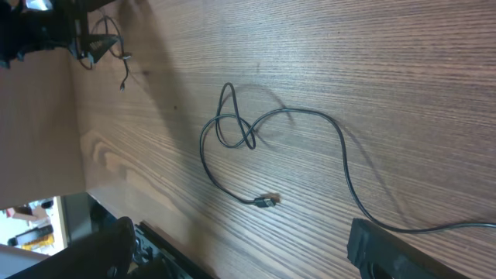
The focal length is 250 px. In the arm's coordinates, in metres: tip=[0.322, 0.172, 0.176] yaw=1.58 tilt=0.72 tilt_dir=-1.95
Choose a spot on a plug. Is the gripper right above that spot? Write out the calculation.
Plug: at (262, 201)
Spot straight below the gripper: (370, 149)
Error right in the picture ≈ -0.124 m
Error up in the picture ≈ -0.089 m
Picture right, in the arm's axes = (cos(yaw), sin(yaw)) = (cos(1.58), sin(1.58)) = (-0.009, 1.000)
Picture up, in the arm's axes = (-sin(yaw), cos(yaw)) = (-1.000, -0.009)
Move = error right × picture right + error up × picture up = -0.124 × (-0.009, 1.000) + (-0.089) × (-1.000, -0.009) = (0.090, -0.123) m
Target = tip + move = (0.322, 0.172) + (0.090, -0.123) = (0.412, 0.049) m
Distance to move = √(0.090² + (-0.123)²) = 0.152 m
Lined up (within 0.02 m)? 0.152 ≥ 0.02, so no
